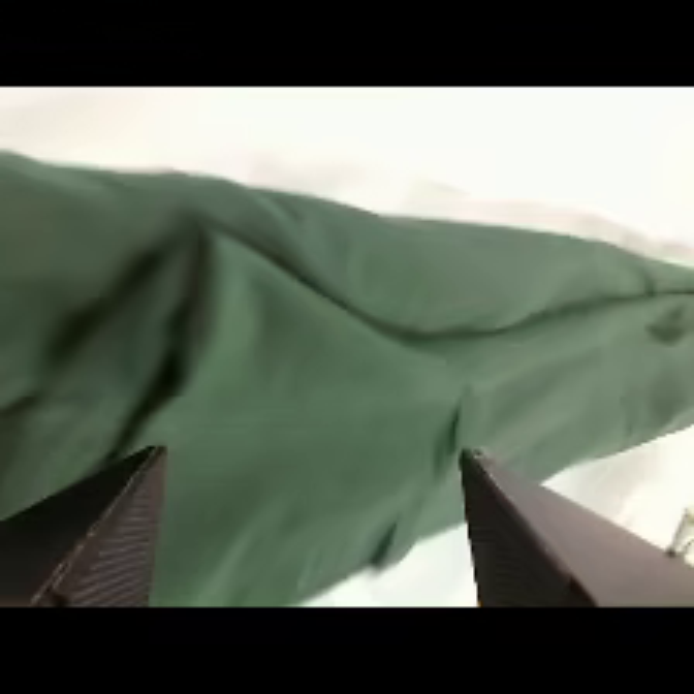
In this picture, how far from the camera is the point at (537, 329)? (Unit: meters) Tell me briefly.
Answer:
Relative to the camera, the point at (537, 329) sits at a depth of 0.413 meters.
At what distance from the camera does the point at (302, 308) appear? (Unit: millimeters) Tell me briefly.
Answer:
The camera sees the point at (302, 308) at a depth of 272 millimeters.
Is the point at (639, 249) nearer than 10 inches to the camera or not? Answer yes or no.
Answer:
No
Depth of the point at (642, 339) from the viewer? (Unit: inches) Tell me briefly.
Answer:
The point at (642, 339) has a depth from the camera of 21.3 inches.
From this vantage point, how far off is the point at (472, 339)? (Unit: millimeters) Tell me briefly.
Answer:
The point at (472, 339) is at a depth of 368 millimeters.
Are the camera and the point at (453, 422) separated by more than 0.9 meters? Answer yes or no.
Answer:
No
